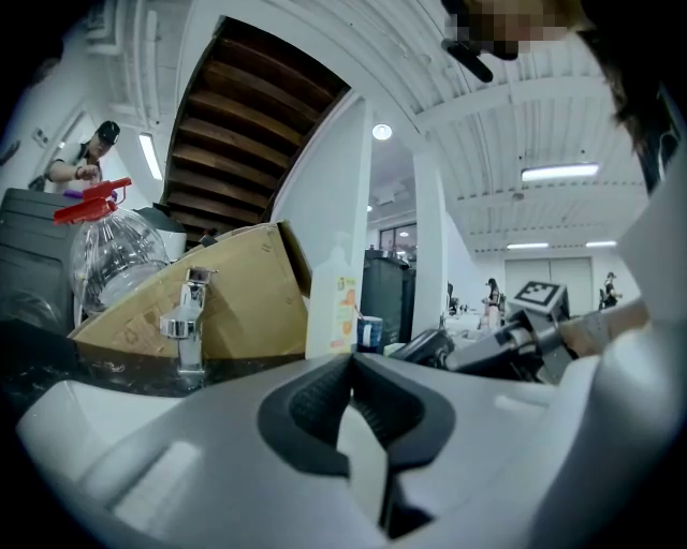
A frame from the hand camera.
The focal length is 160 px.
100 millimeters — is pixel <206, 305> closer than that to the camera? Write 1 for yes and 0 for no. 0
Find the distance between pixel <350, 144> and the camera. Maybe 1018 millimeters.
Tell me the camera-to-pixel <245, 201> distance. Around 1567 millimeters.
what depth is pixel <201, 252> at I'd estimate 228 millimeters.
